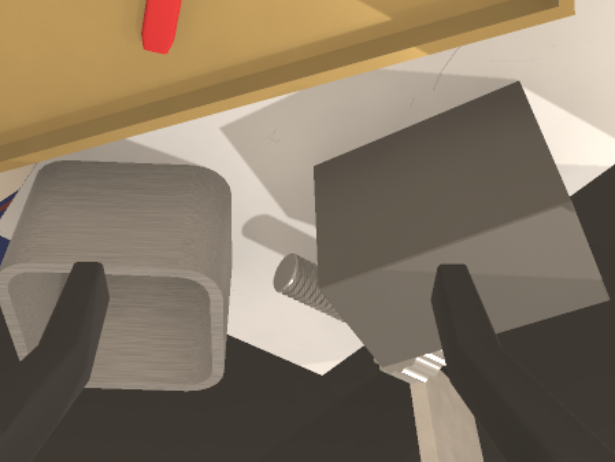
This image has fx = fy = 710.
Query: how far away is the block @ (451, 211) from the spot at (597, 28)
Result: about 3.6 inches
Query: What's the camera depth reading for the block @ (451, 211)?
Result: about 10.2 inches
Query: Distance of the bin @ (129, 240) from the lens?
Result: about 11.0 inches
Query: Give me the range from the camera to the spot at (326, 141).
Result: about 12.1 inches
Query: Which sits further from the lens, the spot at (345, 192) or the spot at (208, 454)?
Result: the spot at (208, 454)
